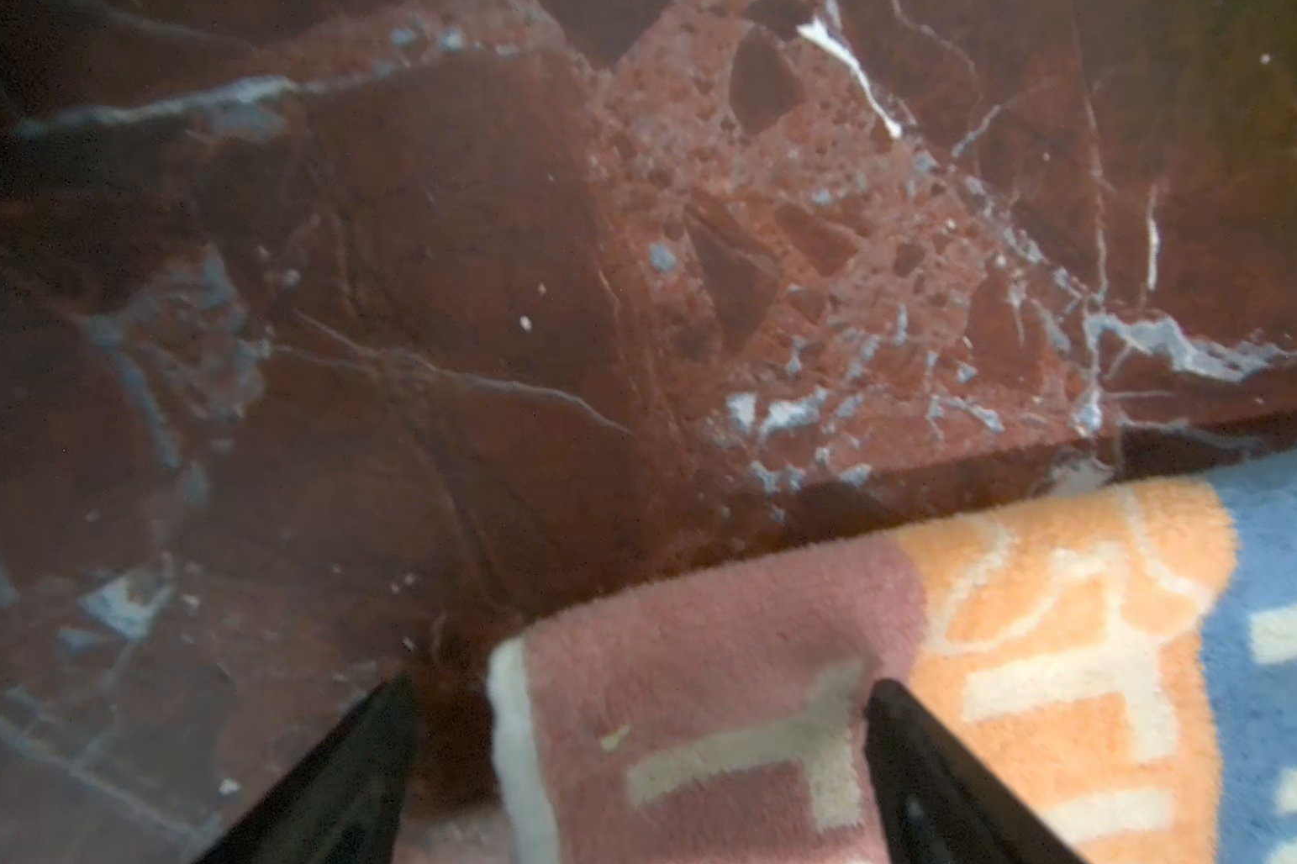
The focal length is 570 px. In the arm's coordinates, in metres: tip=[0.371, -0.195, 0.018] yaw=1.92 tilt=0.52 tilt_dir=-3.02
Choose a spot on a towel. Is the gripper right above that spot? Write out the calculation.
Towel: at (1175, 648)
Spot straight below the gripper: (633, 720)
Offset right in the picture ≈ 0.099 m
Offset up in the picture ≈ 0.008 m
Picture right, in the arm's axes = (cos(yaw), sin(yaw)) = (cos(1.92), sin(1.92)) = (-0.342, 0.940)
Picture up, in the arm's axes = (-sin(yaw), cos(yaw)) = (-0.940, -0.342)
Move = offset right × picture right + offset up × picture up = 0.099 × (-0.342, 0.940) + 0.008 × (-0.940, -0.342) = (-0.041, 0.090) m
Goal = tip + move = (0.371, -0.195) + (-0.041, 0.090) = (0.330, -0.105) m
Length of the move = √((-0.041)² + 0.090²) = 0.099 m
Lined up (within 0.02 m)? 0.099 ≥ 0.02, so no
